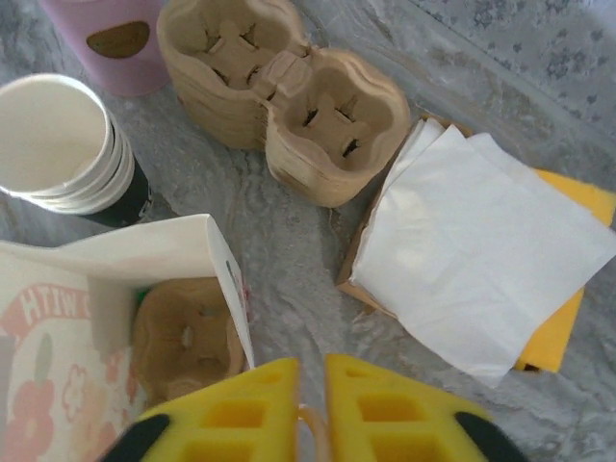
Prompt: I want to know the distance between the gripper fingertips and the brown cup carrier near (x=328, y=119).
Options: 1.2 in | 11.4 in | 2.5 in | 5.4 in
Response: 11.4 in

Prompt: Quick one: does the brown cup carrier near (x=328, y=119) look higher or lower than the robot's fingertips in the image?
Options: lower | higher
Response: higher

